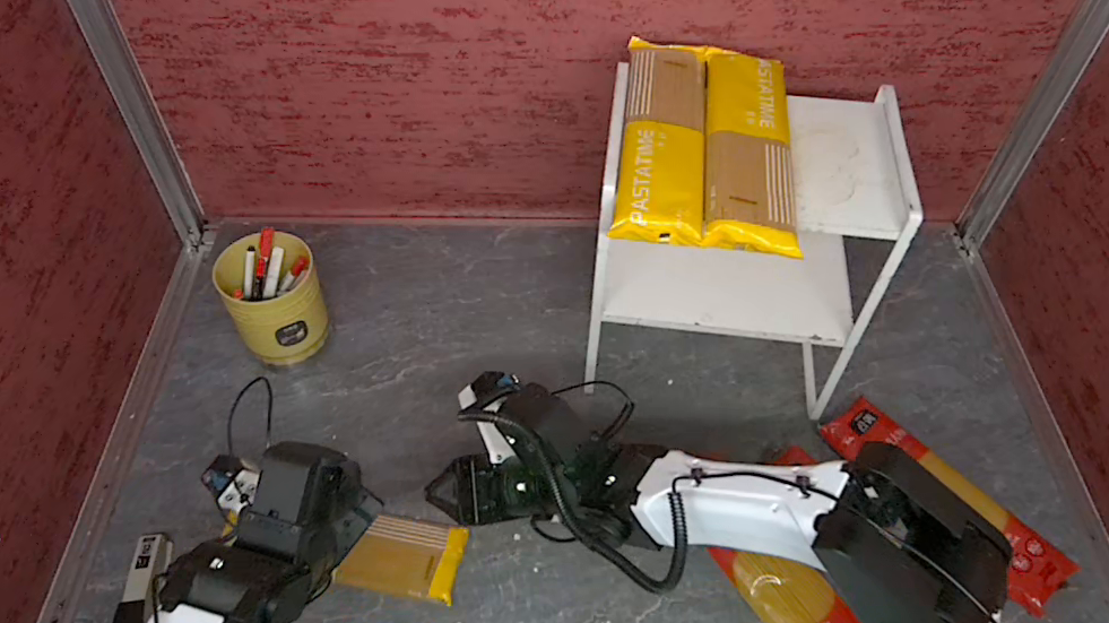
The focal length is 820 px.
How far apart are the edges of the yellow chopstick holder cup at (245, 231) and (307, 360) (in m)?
0.177
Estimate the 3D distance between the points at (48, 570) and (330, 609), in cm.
34.5
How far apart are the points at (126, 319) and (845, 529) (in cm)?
96.3
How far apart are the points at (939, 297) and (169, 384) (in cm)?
105.7
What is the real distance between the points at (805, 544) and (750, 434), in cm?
49.4
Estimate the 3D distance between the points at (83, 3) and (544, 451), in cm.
77.0
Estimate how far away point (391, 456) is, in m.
0.994
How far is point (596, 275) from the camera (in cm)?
86.7
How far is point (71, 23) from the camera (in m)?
0.973
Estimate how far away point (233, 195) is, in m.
1.236
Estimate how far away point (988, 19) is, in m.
1.008
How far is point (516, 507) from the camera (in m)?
0.764
